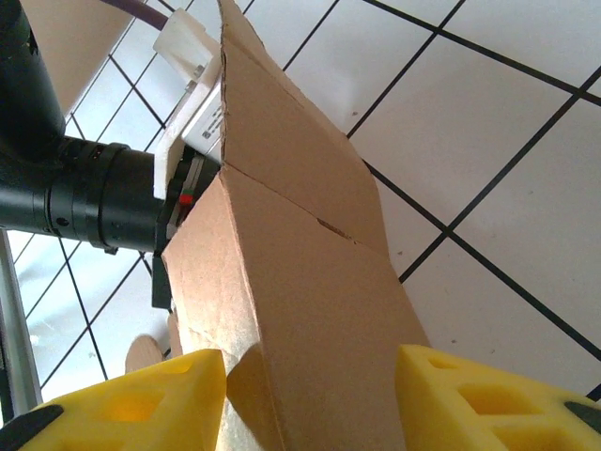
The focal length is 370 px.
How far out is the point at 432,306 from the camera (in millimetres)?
211

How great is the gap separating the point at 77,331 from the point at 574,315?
1.412ft

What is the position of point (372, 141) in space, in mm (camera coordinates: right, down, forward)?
(50, -61, 257)

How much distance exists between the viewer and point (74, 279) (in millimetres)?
416

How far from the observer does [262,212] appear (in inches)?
4.29

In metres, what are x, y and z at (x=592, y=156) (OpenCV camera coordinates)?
(0.149, -0.037, 0.187)

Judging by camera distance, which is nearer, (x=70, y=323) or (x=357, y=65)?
(x=357, y=65)

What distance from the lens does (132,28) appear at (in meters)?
0.487

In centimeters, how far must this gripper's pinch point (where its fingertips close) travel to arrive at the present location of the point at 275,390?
1.2

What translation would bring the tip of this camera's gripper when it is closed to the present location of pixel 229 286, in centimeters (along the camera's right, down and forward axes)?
(-2.1, -1.9, 0.7)

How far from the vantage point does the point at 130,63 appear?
46.9cm

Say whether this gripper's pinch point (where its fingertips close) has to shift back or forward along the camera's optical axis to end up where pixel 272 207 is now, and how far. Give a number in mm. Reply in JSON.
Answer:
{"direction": "forward", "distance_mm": 20}

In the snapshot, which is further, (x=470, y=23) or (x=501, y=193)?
(x=470, y=23)

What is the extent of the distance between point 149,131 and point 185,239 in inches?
13.19

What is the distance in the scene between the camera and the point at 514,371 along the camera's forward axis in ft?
0.601

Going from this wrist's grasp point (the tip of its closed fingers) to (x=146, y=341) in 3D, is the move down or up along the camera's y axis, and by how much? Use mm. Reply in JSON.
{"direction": "down", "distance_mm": 65}

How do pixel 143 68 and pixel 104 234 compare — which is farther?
pixel 143 68

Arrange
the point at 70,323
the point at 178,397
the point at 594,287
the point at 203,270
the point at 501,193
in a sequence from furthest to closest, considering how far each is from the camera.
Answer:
the point at 70,323 → the point at 501,193 → the point at 594,287 → the point at 203,270 → the point at 178,397

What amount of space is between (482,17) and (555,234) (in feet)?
0.484

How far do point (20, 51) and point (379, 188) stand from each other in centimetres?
19.5

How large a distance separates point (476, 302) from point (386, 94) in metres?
0.151

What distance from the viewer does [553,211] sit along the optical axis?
0.626 feet

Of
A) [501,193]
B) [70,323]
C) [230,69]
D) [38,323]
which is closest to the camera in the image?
[230,69]

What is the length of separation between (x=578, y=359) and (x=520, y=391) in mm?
142

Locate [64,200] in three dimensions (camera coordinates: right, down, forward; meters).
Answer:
(-0.120, -0.015, 0.188)

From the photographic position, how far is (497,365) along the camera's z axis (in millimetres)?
188

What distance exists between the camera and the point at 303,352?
0.302ft
